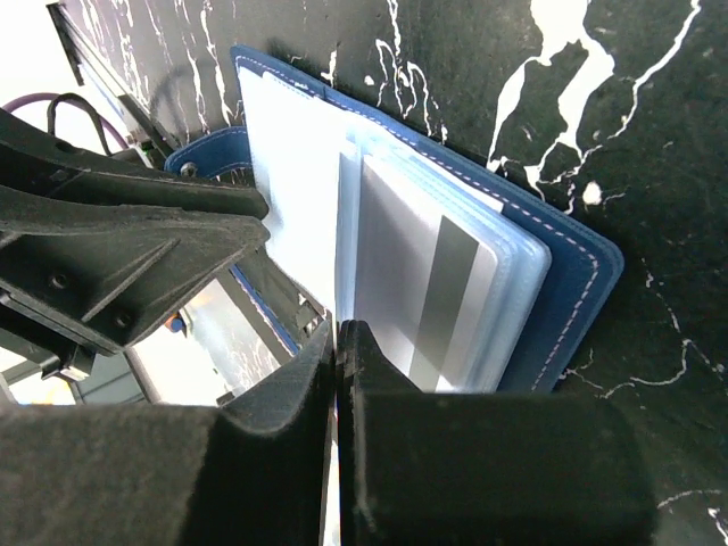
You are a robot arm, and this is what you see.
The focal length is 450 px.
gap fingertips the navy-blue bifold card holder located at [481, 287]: 2 inches
